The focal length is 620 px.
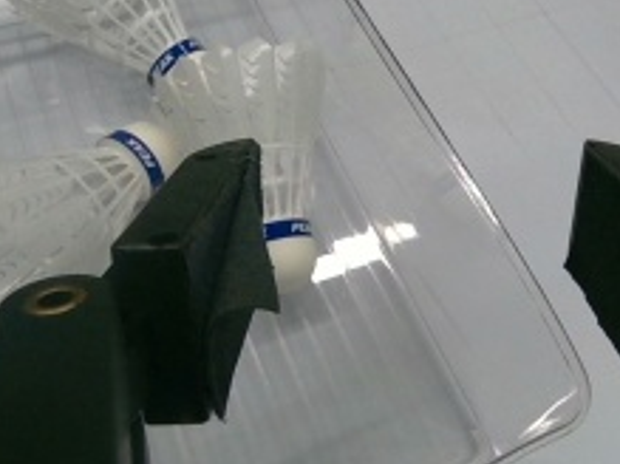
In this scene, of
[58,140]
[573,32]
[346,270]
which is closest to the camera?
[346,270]

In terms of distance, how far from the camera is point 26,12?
24.4 cm

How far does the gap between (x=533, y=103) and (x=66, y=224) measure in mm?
203

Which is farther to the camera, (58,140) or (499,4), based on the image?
(499,4)

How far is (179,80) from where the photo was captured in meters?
0.20

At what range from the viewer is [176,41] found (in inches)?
9.45

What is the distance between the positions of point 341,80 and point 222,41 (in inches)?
2.24

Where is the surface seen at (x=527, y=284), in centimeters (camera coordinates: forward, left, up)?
(22.9, -8.4, -2.0)

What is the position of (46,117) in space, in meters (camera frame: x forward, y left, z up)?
(0.260, 0.104, 0.046)

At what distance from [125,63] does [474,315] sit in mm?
164

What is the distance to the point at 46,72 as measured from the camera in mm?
271

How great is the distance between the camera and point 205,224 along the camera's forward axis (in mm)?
86

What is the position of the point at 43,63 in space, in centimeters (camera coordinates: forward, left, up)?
(27.3, 11.0, 7.1)

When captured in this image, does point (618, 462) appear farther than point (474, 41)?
No

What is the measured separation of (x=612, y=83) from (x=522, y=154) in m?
0.07

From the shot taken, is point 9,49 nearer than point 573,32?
Yes

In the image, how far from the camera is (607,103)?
277mm

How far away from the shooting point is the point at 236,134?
20.3cm

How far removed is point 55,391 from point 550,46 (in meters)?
0.29

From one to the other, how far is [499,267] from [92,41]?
17.8cm

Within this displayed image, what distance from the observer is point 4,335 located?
0.07 metres

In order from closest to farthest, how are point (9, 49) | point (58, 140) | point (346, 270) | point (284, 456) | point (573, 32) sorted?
point (284, 456), point (346, 270), point (58, 140), point (9, 49), point (573, 32)

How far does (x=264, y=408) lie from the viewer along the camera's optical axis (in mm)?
207
